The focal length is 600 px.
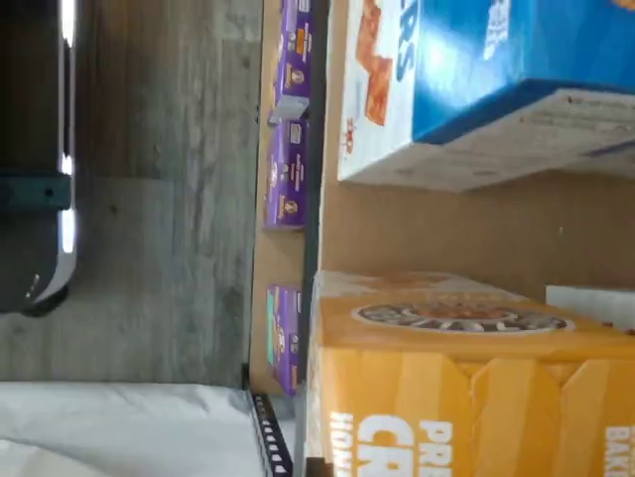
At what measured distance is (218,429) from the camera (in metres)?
0.964

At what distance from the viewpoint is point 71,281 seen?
3.281 ft

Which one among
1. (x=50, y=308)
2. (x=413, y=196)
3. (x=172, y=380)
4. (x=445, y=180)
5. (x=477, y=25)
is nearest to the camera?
(x=477, y=25)

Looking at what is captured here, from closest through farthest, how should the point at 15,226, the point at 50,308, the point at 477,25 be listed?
the point at 477,25
the point at 15,226
the point at 50,308

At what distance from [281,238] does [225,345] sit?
217 millimetres

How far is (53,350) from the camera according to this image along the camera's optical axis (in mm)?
994

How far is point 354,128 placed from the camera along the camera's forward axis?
0.301 meters

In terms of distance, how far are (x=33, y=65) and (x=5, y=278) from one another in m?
0.242

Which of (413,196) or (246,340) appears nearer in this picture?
(413,196)

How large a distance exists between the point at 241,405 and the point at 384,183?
72.8 centimetres

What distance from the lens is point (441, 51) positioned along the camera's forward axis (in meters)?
0.184

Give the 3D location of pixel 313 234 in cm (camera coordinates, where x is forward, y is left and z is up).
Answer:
(37.9, 0.8, 1.0)

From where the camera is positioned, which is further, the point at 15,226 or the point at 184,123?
the point at 184,123

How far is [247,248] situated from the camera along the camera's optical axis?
1054mm

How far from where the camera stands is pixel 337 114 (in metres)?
0.340

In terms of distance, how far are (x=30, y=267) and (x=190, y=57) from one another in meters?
0.513

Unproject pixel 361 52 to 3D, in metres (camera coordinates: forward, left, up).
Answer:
(0.292, -0.017, 0.096)

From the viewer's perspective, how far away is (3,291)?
0.670 metres

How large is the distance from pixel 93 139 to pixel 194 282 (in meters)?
0.292

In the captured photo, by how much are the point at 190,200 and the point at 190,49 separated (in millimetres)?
259

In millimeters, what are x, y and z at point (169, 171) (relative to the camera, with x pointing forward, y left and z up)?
(1030, 270, 134)

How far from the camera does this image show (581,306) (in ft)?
1.055
